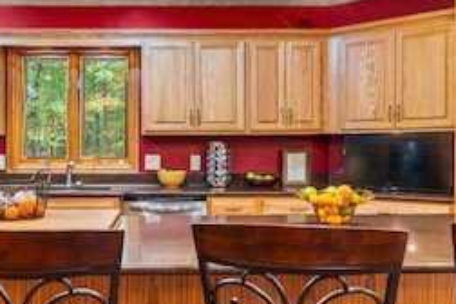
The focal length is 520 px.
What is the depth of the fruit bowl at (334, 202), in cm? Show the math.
Edges: (299, 198), (372, 194)
True size ≈ 26.6 cm
Size in the image = √((372 − 299)² + (198 − 194)²) = 73 px
Depth = focal length × true size ÷ size in the image = 520 × 26.6 ÷ 73 = 189.5 cm
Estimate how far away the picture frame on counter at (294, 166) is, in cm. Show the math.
Edges: (295, 149), (295, 189)
True size ≈ 34.0 cm
Size in the image = 189 − 149 = 40 px
Depth = focal length × true size ÷ size in the image = 520 × 34.0 ÷ 40 = 442.0 cm
